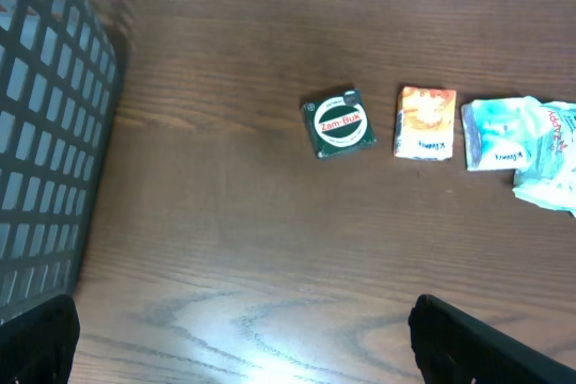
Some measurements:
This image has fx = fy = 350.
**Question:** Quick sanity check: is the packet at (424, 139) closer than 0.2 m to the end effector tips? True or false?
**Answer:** False

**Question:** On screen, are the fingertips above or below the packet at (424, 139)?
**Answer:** Below

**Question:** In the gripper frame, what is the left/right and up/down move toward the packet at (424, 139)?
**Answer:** Right 0.193 m and down 0.036 m

